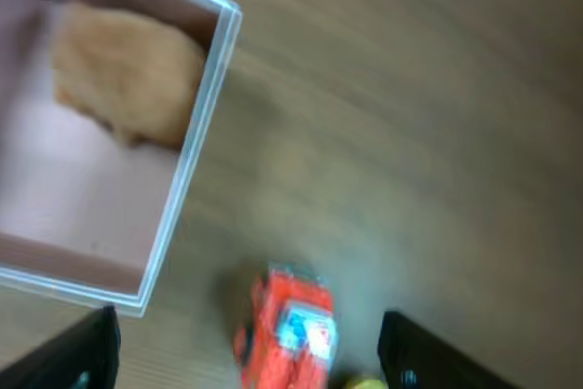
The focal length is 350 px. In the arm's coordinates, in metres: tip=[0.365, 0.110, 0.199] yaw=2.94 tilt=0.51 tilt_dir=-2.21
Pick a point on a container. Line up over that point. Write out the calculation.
Container: pixel (56, 226)
Where the gripper would land: (199, 241)
Error right in the picture ≈ -0.113 m
Error up in the picture ≈ 0.013 m
Picture right, in the arm's axes = (cos(yaw), sin(yaw)) = (cos(2.94), sin(2.94)) = (-0.980, 0.200)
Picture up, in the arm's axes = (-sin(yaw), cos(yaw)) = (-0.200, -0.980)
Move = error right · picture right + error up · picture up = -0.113 · (-0.980, 0.200) + 0.013 · (-0.200, -0.980) = (0.108, -0.035) m
Goal = tip + move = (0.365, 0.110) + (0.108, -0.035) = (0.473, 0.075) m
Distance to move = √(0.108² + (-0.035)²) = 0.114 m
Lined up before the move (within 0.02 m)? 0.114 ≥ 0.02, so no
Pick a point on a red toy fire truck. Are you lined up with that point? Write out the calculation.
Red toy fire truck: pixel (284, 346)
Where the gripper would land: (199, 241)
Error right in the picture ≈ 0.054 m
Error up in the picture ≈ -0.066 m
Picture right, in the arm's axes = (cos(yaw), sin(yaw)) = (cos(2.94), sin(2.94)) = (-0.980, 0.200)
Picture up, in the arm's axes = (-sin(yaw), cos(yaw)) = (-0.200, -0.980)
Move = error right · picture right + error up · picture up = 0.054 · (-0.980, 0.200) + (-0.066) · (-0.200, -0.980) = (-0.040, 0.075) m
Goal = tip + move = (0.365, 0.110) + (-0.040, 0.075) = (0.325, 0.185) m
Distance to move = √((-0.040)² + 0.075²) = 0.085 m
Lined up (within 0.02 m)? 0.085 ≥ 0.02, so no
